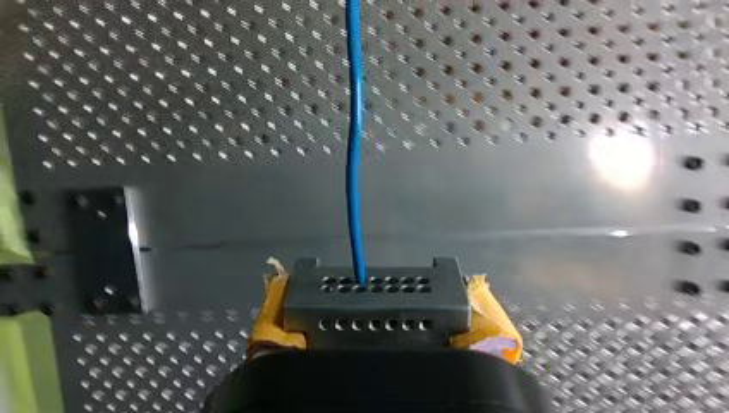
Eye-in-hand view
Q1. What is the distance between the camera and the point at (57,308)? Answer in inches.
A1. 16.6 inches

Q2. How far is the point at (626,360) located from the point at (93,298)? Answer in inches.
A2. 16.4 inches

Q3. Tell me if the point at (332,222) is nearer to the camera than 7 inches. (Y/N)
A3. N

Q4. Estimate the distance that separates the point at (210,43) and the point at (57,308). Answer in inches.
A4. 9.7 inches

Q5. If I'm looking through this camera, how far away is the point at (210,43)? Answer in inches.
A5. 15.0 inches

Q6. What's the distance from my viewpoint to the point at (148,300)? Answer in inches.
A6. 16.4 inches

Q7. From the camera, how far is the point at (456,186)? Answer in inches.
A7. 15.0 inches

